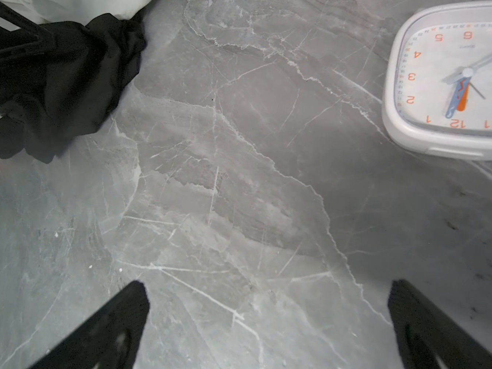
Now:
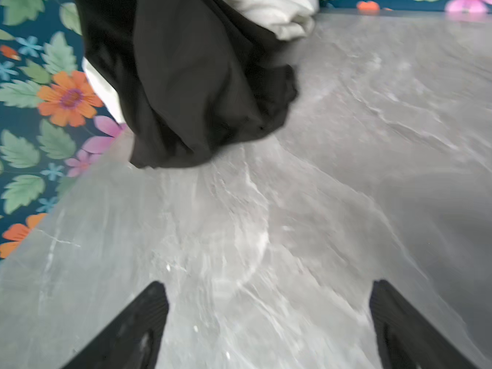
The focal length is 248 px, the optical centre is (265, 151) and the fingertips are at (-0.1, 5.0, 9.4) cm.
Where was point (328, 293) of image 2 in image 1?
[189, 186]
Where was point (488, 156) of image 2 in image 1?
[284, 48]
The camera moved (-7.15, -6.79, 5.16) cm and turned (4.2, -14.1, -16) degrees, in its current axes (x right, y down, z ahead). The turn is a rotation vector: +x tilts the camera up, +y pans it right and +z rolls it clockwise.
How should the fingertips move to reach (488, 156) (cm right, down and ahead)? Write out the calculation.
In image 1: (284, 48)
Lens distortion: small
Corrected for the turn = (284, 48) rotated by (-4.2, 14.1, 16) degrees = (373, 81)
Parallax in x = 373 − 488 = -115 px
Pixels from centre = 373 − 265 = 108 px
Depth = (focal length × move right − pixels from centre × move ahead) ÷ parallax = (248 × (-7.15) − 108 × 5.16) ÷ (-115) = (-1773.2 − 557.28) ÷ (-115) = -2330.48 ÷ (-115) = 20.3 cm
Right of the camera = (x − centre x) × depth ÷ focal length = (488 − 265) × 20.3 ÷ 248 = 18.3 cm
Down from the camera = (y − centre y) × depth ÷ focal length = (156 − 151) × 20.3 ÷ 248 = 0.4 cm
From the fingertips = (right, down, depth) − fingertips = (18.3, 0.4, 20.3) − (-0.1, 5.0, 9.4) = (18.4, -4.6, 10.9) cm
Between the fingers? no
